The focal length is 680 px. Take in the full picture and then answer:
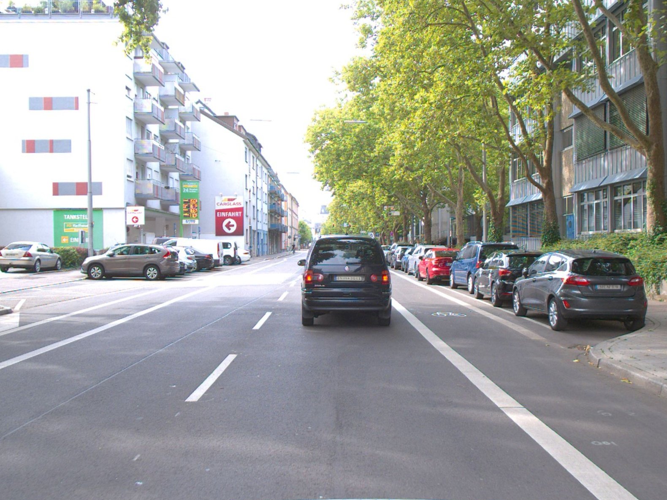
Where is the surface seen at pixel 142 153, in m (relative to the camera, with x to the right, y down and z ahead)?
(-14.62, -7.08, 52.49)

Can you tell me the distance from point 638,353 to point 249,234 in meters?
72.2

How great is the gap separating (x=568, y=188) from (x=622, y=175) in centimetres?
929

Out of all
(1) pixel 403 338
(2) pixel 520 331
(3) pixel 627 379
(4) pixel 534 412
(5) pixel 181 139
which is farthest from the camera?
(5) pixel 181 139

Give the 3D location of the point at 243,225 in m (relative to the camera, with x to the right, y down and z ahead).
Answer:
(-9.69, -2.48, 73.32)

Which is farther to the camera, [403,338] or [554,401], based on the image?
[403,338]

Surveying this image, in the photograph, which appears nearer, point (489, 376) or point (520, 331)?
point (489, 376)

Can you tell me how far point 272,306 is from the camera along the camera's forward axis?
675 inches

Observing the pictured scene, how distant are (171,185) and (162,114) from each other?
10562 millimetres

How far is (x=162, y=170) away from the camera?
5853 cm

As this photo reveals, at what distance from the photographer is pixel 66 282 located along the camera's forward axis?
1169 inches

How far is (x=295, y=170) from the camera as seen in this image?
69.6 metres

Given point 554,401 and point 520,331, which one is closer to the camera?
point 554,401

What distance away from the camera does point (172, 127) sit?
189 ft

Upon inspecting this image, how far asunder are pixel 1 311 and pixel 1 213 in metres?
33.4

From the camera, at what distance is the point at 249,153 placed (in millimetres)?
80104

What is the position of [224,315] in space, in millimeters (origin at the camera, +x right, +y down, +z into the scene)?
(-2426, 1396, 15254)

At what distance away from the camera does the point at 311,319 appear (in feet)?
41.6

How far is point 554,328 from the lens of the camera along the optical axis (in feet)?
43.1

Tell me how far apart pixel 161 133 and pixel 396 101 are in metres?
32.2

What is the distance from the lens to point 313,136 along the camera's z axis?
159 feet

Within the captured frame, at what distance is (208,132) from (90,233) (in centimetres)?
3494

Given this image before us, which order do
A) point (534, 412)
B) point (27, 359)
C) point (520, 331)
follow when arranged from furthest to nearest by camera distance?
point (520, 331)
point (27, 359)
point (534, 412)
